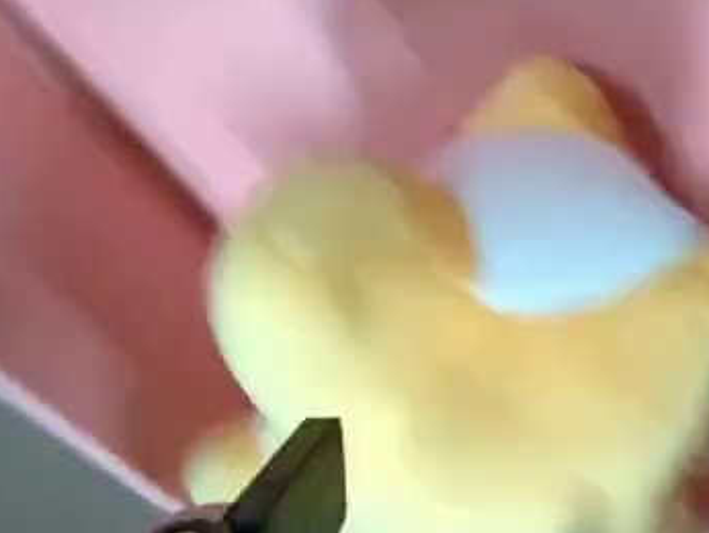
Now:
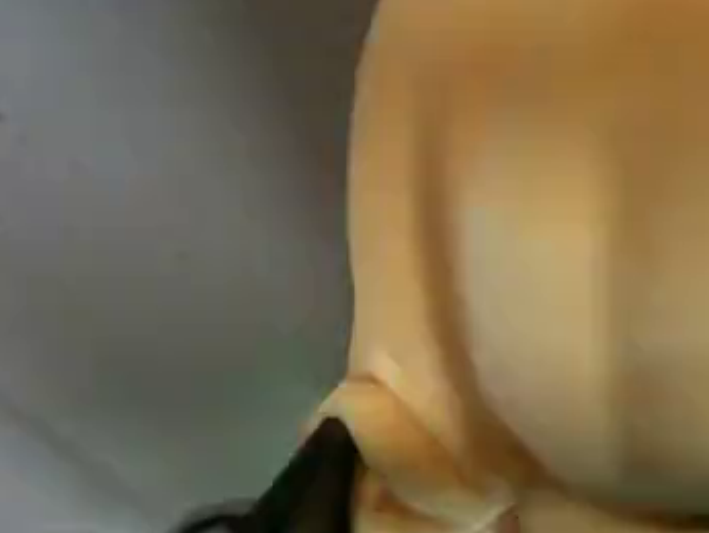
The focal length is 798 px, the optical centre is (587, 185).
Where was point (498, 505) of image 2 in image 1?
out of view
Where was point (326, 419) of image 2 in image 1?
on the gripper
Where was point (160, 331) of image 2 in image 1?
out of view
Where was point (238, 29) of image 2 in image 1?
out of view
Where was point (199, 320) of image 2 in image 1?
out of view
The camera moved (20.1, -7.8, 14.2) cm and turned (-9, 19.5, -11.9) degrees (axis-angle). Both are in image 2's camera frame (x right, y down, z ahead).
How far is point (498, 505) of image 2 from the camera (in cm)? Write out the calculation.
In image 1: out of view, so can't triangulate
Depth ~ 12.7 cm
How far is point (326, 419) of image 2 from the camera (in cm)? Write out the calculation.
In image 1: it moves with the camera, so can't triangulate
Depth ~ 13.6 cm
